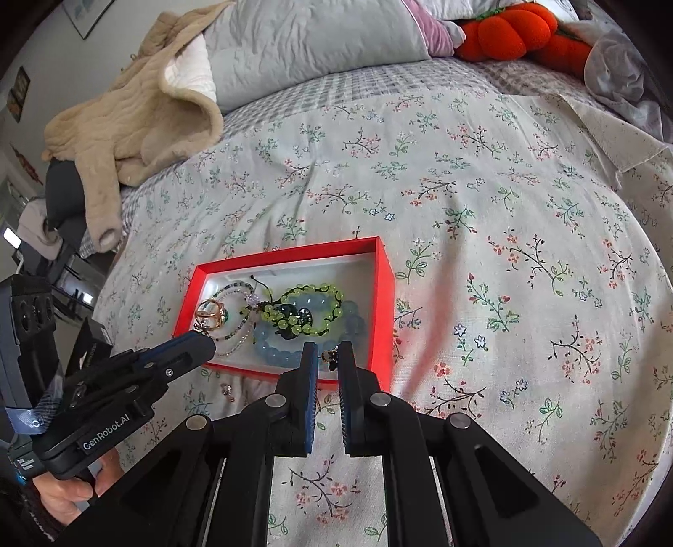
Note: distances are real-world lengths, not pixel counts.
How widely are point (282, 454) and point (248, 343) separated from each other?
0.13m

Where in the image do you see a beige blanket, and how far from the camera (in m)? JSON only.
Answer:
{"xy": [139, 110], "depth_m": 0.596}

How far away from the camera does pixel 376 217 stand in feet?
0.81

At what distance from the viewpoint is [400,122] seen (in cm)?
30.7

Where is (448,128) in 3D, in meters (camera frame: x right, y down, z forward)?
(0.165, -0.216, 0.282)

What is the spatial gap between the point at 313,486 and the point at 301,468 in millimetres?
17

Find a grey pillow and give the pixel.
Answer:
[311,42]

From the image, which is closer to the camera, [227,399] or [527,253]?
[527,253]

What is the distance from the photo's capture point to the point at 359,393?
83 millimetres

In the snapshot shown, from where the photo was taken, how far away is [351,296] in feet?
0.55

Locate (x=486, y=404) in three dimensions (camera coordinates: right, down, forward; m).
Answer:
(0.106, 0.081, 0.138)

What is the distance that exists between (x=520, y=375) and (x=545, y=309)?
57 mm

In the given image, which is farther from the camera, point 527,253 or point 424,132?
point 424,132

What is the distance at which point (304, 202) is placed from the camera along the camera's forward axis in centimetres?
29.7

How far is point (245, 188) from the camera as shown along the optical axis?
1.332ft

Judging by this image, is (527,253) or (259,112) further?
(259,112)

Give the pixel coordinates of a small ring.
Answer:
(227, 389)

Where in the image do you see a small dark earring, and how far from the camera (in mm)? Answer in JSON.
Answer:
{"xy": [329, 356], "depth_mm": 152}

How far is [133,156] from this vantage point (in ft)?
2.25

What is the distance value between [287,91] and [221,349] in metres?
0.64

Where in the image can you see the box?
(385, 295)

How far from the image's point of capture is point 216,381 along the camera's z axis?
0.754 feet
